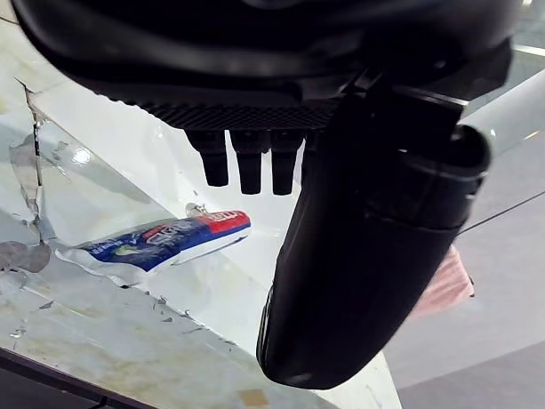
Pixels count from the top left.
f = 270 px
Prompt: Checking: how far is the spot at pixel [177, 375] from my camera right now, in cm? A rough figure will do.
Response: 23

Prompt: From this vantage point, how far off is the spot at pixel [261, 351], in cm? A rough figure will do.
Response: 7

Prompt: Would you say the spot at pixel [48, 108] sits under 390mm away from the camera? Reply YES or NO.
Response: YES.

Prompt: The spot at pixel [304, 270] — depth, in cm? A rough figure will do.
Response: 5

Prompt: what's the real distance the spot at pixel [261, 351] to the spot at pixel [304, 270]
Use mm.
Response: 39

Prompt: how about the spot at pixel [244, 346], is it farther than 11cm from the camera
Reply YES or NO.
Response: YES.

